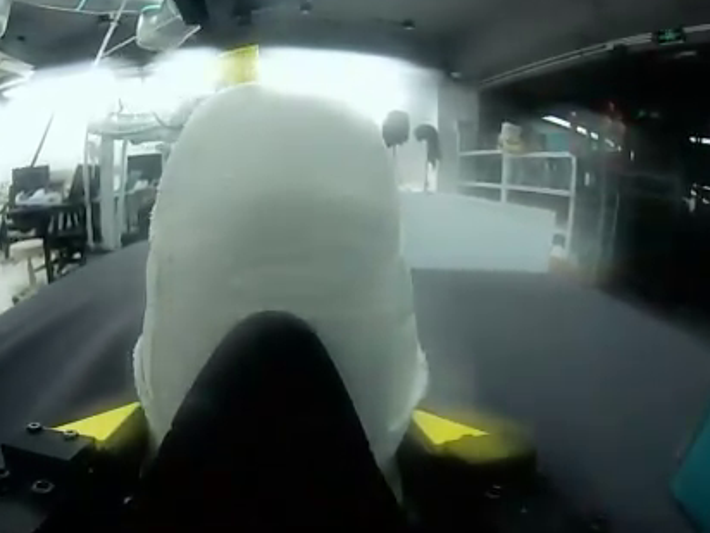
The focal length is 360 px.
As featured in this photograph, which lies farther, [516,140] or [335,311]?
[516,140]

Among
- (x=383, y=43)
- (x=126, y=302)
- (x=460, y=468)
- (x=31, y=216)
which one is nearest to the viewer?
(x=460, y=468)

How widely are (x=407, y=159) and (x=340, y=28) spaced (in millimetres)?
2063

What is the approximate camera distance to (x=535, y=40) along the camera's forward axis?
3.344 metres

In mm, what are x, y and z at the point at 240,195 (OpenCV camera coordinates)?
(-25, -16, 77)

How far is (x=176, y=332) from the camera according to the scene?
0.077 metres

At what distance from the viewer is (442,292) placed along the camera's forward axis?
366 millimetres

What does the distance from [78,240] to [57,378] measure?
8.541ft

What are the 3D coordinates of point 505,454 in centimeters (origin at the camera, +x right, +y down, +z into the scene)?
(4.0, 4.5, 7.7)

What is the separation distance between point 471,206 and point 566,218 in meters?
3.369

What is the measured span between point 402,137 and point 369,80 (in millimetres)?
912

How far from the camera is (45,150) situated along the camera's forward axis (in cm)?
337.8

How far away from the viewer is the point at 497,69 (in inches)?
169.10

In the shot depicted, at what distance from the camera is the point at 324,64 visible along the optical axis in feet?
14.285

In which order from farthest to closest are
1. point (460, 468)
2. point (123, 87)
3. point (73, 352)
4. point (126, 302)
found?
1. point (123, 87)
2. point (126, 302)
3. point (73, 352)
4. point (460, 468)

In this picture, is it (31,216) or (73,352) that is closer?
(73,352)

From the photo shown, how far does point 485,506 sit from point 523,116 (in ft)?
18.356

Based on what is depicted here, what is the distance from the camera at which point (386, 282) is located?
0.297ft

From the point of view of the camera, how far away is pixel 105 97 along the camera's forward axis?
3.461 metres

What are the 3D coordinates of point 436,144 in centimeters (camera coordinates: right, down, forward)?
(121.4, -171.0, 488.8)

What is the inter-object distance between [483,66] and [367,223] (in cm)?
553.2

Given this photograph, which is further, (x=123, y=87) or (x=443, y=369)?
(x=123, y=87)

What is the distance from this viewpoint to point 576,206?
117.69 inches
